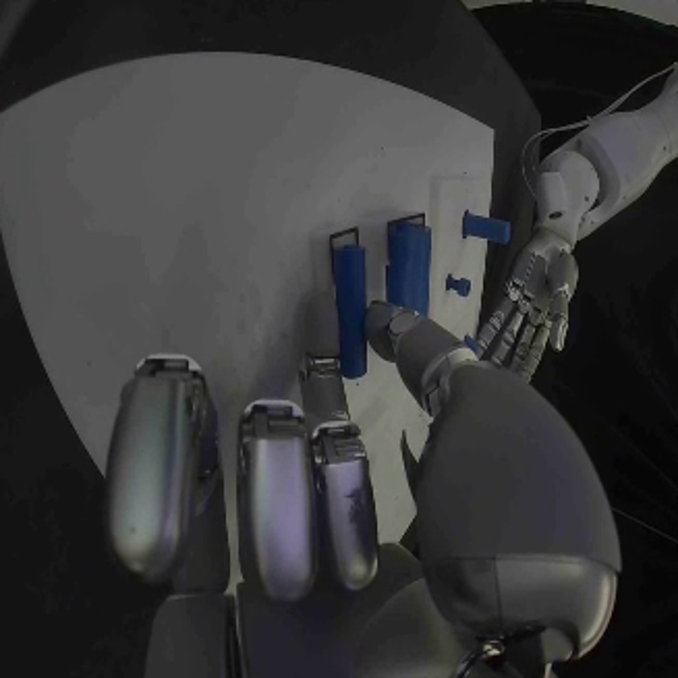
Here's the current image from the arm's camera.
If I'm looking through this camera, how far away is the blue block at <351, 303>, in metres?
0.137
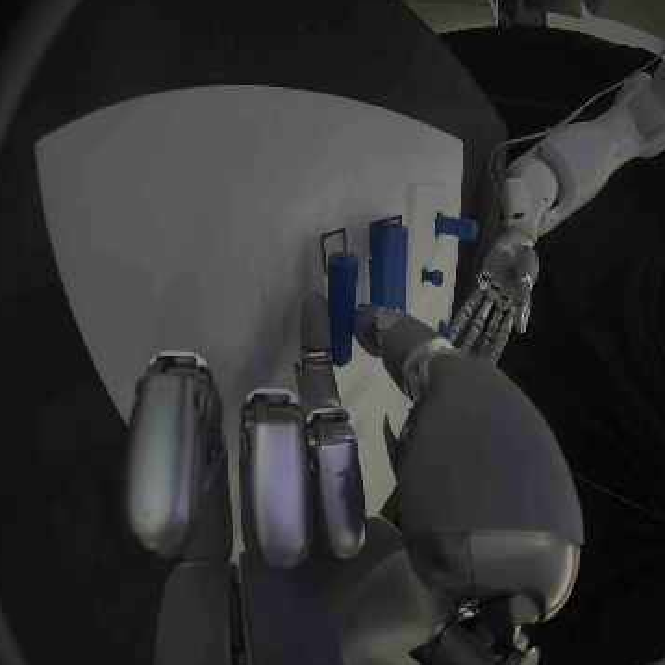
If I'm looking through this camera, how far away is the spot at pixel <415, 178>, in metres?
0.216
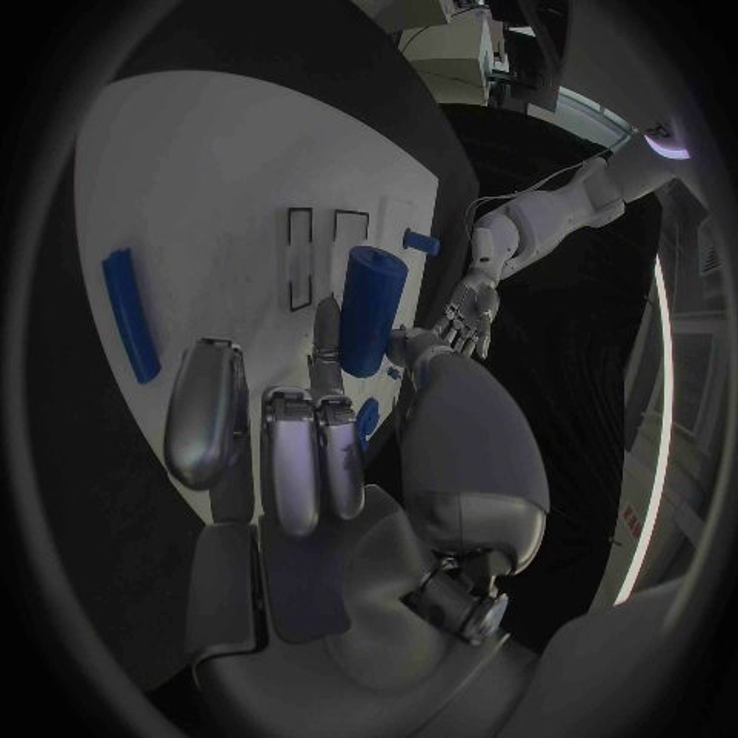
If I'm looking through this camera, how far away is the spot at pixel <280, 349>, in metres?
0.153
